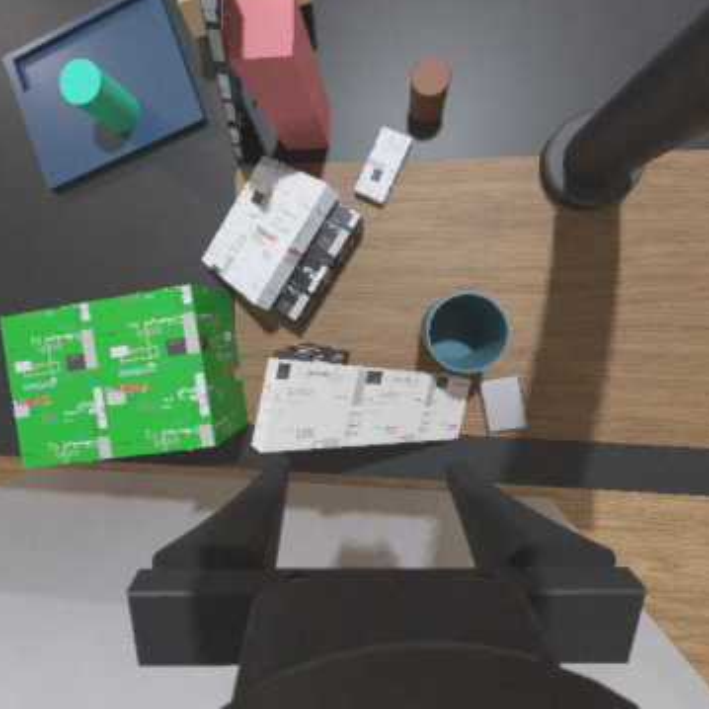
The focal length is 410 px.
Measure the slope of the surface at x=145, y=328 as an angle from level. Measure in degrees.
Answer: About 0°.
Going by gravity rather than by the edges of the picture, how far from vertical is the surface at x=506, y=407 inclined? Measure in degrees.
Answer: About 90°.
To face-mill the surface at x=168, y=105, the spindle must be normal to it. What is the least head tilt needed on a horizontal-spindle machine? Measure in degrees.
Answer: About 90°.
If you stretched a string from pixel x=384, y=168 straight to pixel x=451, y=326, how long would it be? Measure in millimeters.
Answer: About 177mm.
